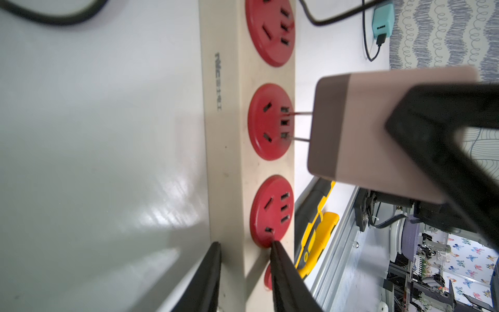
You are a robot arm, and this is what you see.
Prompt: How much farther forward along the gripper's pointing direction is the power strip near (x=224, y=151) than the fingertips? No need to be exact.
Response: Roughly 1 centimeter.

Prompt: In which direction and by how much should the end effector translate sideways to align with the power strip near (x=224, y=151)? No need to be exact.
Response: Left: 1 centimeter.

